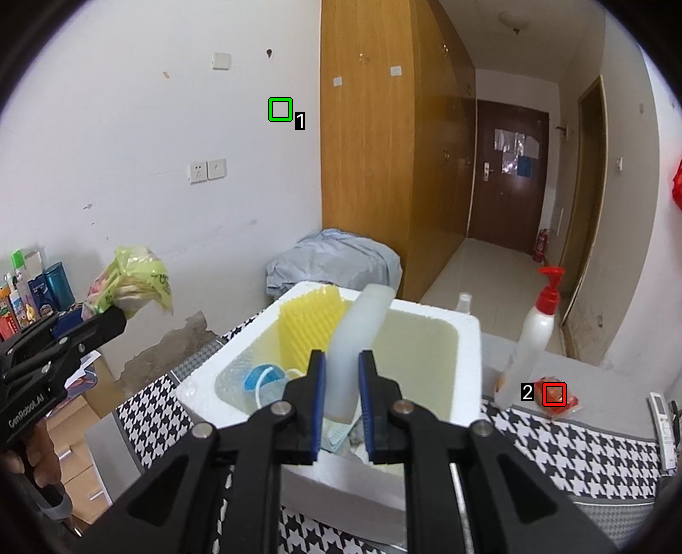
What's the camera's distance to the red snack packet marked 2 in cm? about 26 cm
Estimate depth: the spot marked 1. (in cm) about 109 cm
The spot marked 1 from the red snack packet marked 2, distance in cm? about 150 cm
